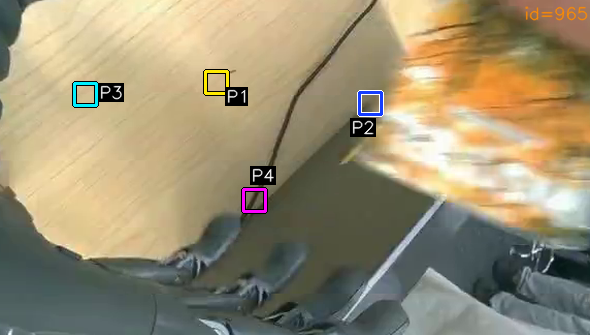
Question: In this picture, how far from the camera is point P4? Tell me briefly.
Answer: 41.6 centimetres or so.

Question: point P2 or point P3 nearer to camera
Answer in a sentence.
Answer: Point P3 is in front.

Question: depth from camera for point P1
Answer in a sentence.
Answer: The camera is 38.4 centimetres from point P1.

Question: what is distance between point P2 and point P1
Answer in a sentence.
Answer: It comes to 18.2 centimetres.

